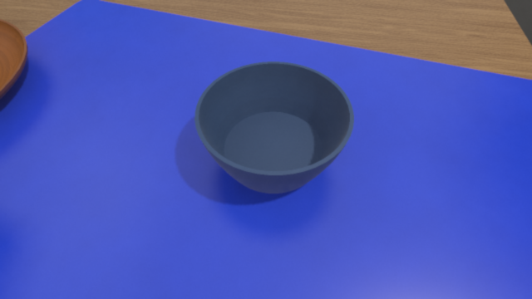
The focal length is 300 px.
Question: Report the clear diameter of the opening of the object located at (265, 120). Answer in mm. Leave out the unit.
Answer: 113

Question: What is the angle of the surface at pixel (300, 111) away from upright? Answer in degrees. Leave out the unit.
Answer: 22

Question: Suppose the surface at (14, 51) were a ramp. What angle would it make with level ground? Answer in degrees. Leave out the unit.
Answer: 27

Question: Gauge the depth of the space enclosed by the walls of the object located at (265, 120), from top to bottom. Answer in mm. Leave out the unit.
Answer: 45

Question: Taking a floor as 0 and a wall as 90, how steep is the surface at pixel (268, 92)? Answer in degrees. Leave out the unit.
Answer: 71

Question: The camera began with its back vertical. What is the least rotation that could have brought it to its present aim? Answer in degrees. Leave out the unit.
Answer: 52

